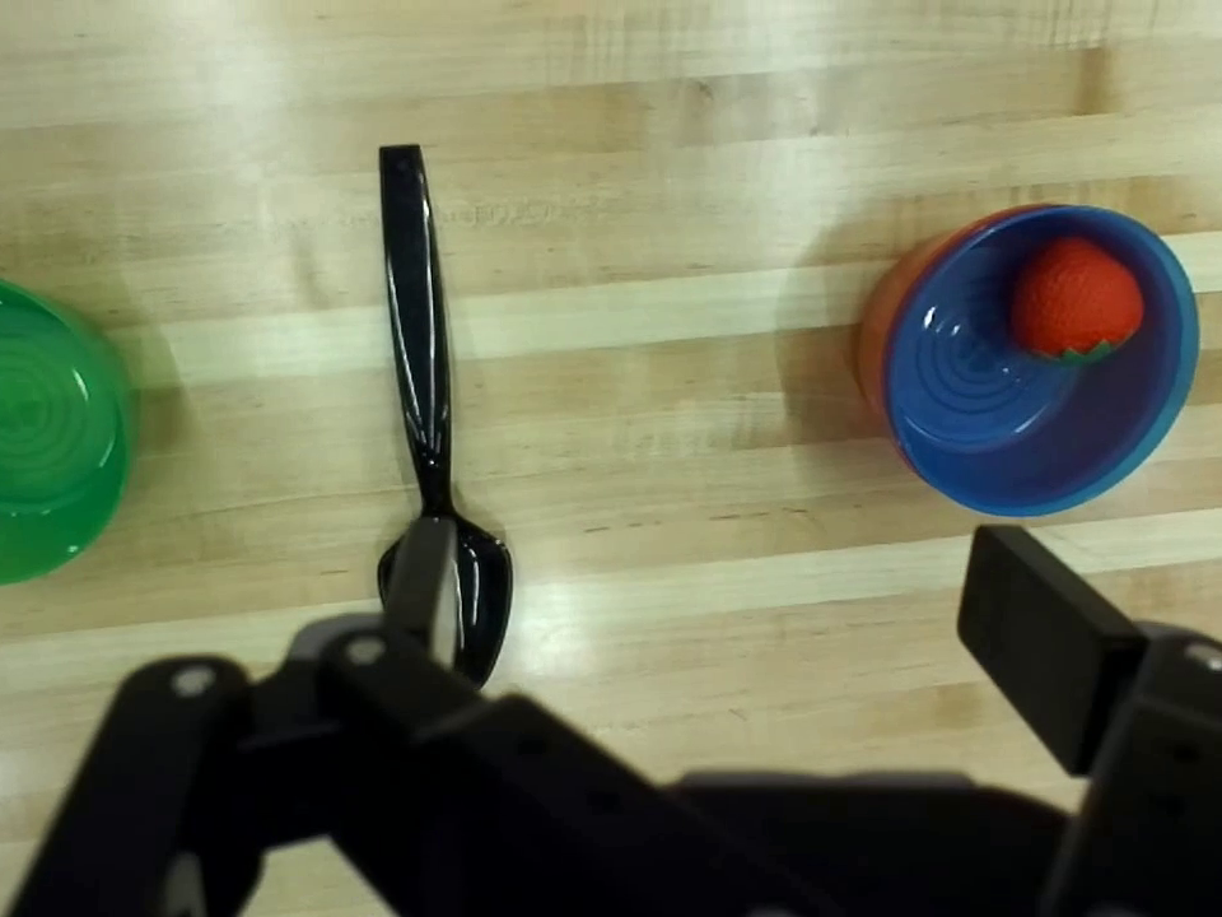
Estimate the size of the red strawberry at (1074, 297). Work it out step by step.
Actual size ≈ 4.5 cm
Edge pixels: (1064, 239), (1084, 354)
Size in the image = √((1084 − 1064)² + (354 − 239)²) = 117 px
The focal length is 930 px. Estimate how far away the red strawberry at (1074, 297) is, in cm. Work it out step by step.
Depth = focal length × actual size ÷ size in the image = 930 × 4.5 ÷ 117 = 35.8 cm
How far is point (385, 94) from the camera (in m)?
0.362
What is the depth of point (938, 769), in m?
0.468
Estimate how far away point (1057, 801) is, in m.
0.482
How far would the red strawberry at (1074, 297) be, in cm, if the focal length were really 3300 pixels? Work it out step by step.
Depth = focal length × actual size ÷ size in the image = 3300 × 4.5 ÷ 117 = 126.9 cm
